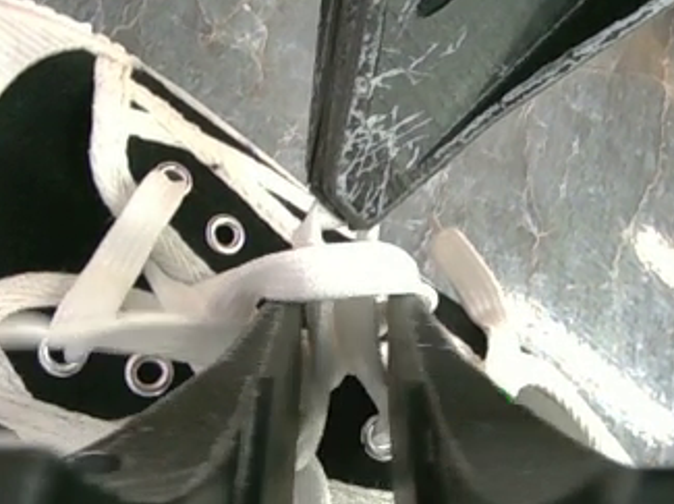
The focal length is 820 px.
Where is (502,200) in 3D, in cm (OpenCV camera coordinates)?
(6.0, -1.9, 29.0)

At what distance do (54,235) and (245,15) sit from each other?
4.41 inches

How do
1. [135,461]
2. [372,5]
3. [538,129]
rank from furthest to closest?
[538,129] → [372,5] → [135,461]

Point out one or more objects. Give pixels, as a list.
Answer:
- white lace (299, 274)

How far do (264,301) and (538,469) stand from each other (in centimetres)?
7.2

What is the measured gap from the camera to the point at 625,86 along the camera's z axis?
347 mm

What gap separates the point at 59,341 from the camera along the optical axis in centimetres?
14.5

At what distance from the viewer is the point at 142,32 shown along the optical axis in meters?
0.22

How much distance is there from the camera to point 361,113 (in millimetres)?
125

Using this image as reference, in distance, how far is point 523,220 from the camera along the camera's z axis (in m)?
0.29

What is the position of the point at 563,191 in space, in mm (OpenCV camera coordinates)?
(87, -23, 310)

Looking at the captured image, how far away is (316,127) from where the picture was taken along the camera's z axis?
13.1 cm

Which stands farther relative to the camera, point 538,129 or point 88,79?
point 538,129

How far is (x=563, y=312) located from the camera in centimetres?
29.9

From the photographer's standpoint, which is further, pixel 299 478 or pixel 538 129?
pixel 538 129

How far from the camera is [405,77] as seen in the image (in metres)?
0.12

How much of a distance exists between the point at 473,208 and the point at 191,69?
11.0 cm
